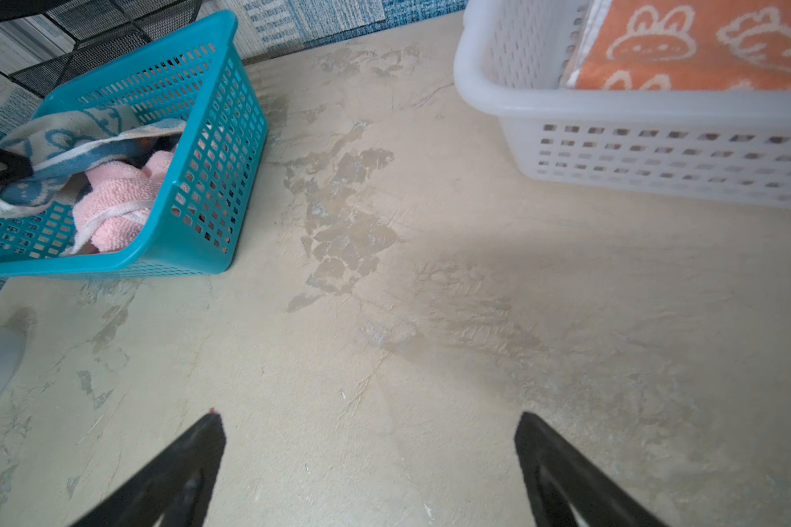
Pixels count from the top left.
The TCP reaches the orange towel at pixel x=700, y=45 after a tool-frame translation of 0.226 metres right, 0.119 metres up and 0.180 metres forward.
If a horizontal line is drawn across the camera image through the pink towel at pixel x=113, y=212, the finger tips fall below it.
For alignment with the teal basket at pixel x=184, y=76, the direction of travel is left.
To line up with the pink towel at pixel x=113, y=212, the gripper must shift left.
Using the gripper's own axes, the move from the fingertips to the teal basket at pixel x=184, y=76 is 0.216 metres left, 0.112 metres up and 0.351 metres forward.
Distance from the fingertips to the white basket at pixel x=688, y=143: 0.189 metres.
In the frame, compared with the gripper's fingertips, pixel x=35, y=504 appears lower.
